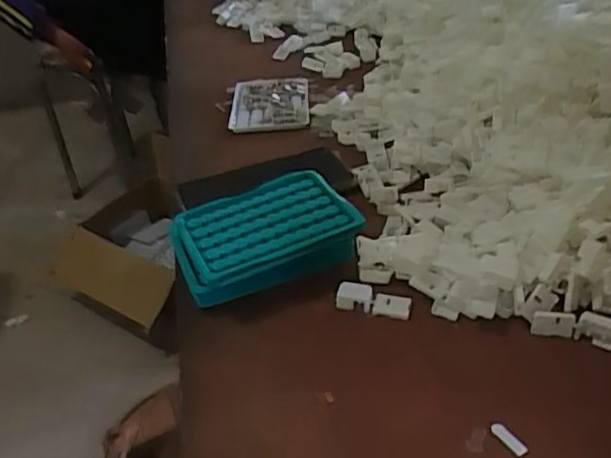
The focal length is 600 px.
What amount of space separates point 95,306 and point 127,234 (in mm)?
270

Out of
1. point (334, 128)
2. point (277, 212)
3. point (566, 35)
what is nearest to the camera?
point (277, 212)

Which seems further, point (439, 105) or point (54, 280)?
point (54, 280)

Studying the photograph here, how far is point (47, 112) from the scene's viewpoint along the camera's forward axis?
7.393 feet

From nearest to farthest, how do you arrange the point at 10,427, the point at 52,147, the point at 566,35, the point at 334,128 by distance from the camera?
the point at 566,35, the point at 334,128, the point at 10,427, the point at 52,147

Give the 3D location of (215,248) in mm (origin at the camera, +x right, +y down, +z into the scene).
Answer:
(-71, 16, 471)

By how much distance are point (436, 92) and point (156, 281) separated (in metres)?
0.99

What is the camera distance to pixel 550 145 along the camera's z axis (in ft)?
1.79

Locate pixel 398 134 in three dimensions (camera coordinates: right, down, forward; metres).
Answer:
(0.100, -0.103, 0.645)

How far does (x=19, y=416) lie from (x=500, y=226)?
4.669ft

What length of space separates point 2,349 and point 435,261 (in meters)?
1.52

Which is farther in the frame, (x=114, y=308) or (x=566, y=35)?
(x=114, y=308)

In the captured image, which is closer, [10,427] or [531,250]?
[531,250]

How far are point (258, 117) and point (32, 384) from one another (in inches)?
45.17

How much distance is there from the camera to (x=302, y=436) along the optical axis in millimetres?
370

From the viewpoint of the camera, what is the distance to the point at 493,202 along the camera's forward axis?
52.3 cm

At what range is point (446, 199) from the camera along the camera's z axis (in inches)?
21.66

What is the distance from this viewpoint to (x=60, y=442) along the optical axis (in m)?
1.43

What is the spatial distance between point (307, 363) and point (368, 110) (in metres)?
0.38

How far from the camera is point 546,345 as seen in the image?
0.42 m

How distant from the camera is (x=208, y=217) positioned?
504mm

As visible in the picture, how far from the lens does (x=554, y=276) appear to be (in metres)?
0.44

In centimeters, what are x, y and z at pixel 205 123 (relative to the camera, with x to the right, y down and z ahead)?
(-12.6, -13.2, 74.9)
